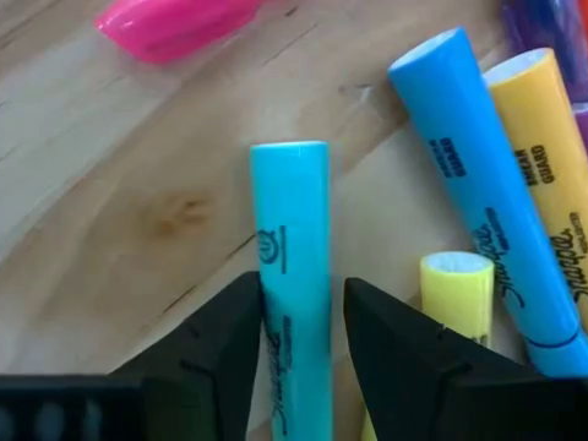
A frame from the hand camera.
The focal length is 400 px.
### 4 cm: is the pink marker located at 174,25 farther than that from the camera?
Yes.

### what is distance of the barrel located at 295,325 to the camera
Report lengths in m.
Somewhere near 0.094 m.

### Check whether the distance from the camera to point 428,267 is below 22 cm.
Yes.

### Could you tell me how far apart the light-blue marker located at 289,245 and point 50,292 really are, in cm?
I'd say 6.1 cm.

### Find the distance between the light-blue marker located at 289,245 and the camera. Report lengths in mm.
That's 90 mm.

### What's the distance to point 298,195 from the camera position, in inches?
The depth is 3.4 in.

